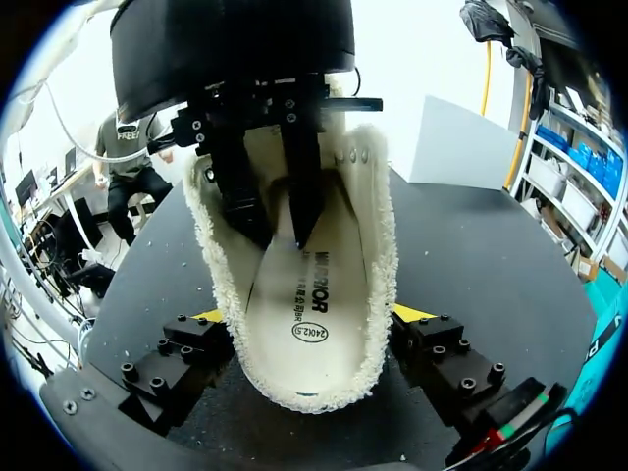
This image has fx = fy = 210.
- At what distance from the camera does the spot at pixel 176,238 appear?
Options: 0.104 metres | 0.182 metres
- 0.182 metres
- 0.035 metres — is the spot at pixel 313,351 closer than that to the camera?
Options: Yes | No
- No
